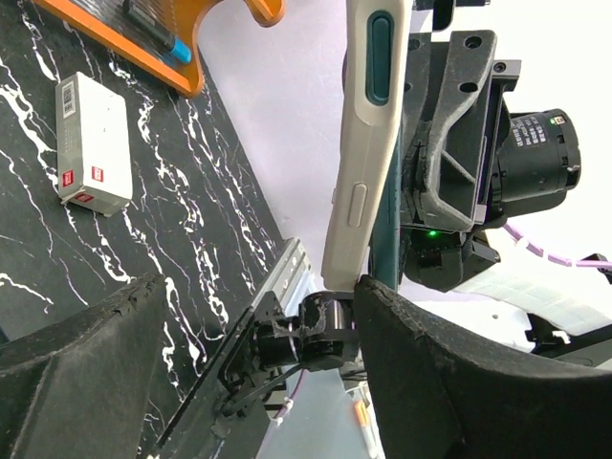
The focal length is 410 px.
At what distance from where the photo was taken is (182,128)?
54.2 cm

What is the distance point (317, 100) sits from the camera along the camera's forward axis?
0.691 metres

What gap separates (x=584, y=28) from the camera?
1.927 ft

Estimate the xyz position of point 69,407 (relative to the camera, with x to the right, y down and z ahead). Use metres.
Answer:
(-0.043, 0.032, 0.070)

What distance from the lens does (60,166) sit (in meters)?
0.332

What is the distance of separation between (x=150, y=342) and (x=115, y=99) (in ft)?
1.085

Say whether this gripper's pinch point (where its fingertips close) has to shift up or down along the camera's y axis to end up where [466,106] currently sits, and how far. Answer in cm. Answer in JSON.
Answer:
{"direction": "up", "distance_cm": 7.2}

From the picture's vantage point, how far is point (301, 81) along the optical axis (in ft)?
2.245

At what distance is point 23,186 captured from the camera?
0.299m

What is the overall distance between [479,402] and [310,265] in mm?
756

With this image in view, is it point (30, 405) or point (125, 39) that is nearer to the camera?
point (30, 405)

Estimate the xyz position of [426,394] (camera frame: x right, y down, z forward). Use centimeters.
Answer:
(2.3, 3.3, 8.4)

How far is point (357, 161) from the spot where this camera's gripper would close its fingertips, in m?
0.057

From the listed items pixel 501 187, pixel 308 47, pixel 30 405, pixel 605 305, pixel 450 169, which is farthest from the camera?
pixel 308 47

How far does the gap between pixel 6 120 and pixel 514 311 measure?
1.777ft

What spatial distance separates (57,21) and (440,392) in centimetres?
46.7

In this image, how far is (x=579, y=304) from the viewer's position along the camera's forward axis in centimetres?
42.1

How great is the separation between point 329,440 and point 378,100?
70.4cm

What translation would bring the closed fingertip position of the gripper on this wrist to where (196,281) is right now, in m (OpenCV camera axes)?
(-0.112, 0.042, 0.329)

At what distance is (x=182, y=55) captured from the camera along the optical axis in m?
0.529

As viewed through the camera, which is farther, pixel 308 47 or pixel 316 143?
pixel 316 143

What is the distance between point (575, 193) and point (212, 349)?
1.940 ft

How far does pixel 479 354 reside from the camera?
8.0 cm

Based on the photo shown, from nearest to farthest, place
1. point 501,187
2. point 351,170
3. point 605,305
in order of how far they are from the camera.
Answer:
point 351,170 → point 501,187 → point 605,305

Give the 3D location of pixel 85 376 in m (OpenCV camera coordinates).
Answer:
(-0.043, 0.029, 0.076)

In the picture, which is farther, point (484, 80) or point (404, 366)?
point (484, 80)

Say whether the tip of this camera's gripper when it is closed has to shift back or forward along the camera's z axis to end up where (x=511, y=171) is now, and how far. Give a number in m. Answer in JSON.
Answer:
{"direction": "forward", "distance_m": 0.138}
